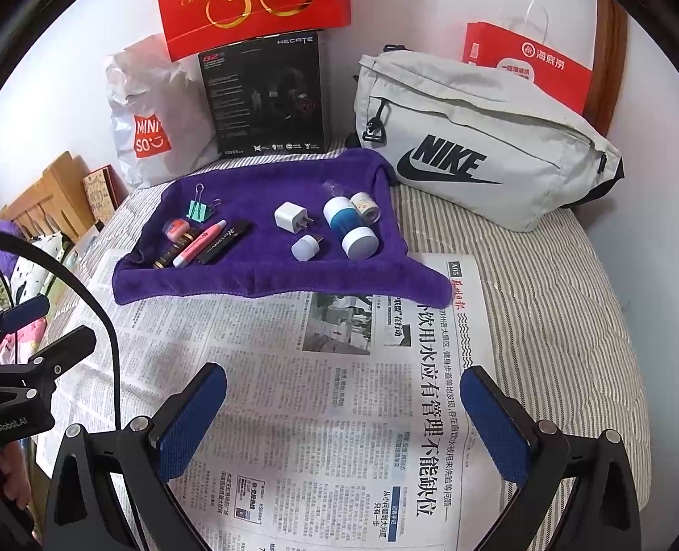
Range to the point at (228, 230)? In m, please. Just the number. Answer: 0.320
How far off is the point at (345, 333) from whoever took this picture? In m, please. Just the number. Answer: 0.246
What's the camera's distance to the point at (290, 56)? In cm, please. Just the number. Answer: 32.4
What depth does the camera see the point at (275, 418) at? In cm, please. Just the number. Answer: 19.4
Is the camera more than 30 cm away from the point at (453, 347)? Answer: No
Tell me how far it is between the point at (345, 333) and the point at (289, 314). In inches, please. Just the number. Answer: 2.3
